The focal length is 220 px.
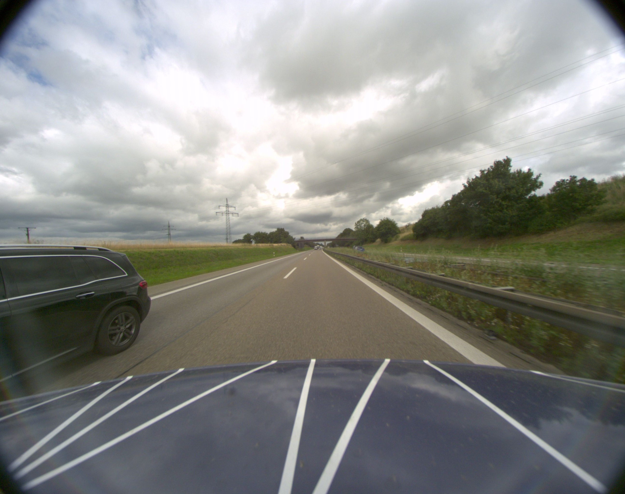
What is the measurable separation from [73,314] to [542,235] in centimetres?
3051

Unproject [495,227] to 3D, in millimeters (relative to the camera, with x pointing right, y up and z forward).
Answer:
(20247, 2402, 24449)

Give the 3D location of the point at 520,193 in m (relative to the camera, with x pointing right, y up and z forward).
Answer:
(21.30, 5.78, 22.61)

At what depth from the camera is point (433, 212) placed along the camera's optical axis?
129 ft

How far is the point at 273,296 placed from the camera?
25.2 feet

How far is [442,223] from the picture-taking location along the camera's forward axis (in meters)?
35.6

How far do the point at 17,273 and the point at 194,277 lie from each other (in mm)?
12654

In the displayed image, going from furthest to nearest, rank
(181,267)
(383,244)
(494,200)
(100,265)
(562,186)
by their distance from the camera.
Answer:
1. (383,244)
2. (494,200)
3. (562,186)
4. (181,267)
5. (100,265)

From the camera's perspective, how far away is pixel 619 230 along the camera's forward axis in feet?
50.4

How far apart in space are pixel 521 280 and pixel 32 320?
331 inches

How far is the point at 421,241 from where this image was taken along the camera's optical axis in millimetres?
44498

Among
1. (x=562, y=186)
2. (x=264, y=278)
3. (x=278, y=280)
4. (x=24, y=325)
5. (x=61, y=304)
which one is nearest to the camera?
(x=24, y=325)

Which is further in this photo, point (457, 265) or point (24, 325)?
point (457, 265)

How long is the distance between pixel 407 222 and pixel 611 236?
2344 inches

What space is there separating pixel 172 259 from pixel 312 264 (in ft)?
38.6

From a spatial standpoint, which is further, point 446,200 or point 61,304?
point 446,200

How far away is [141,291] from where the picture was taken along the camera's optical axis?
400 centimetres

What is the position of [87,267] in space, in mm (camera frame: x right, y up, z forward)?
(-3319, -266, 3224)

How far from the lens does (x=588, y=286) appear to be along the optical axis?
3.75 meters

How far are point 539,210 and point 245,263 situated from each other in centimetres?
3216

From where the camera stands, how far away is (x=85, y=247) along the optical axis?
45.2 ft

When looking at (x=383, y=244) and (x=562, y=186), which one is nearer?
(x=562, y=186)

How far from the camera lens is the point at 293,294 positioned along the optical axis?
25.9ft
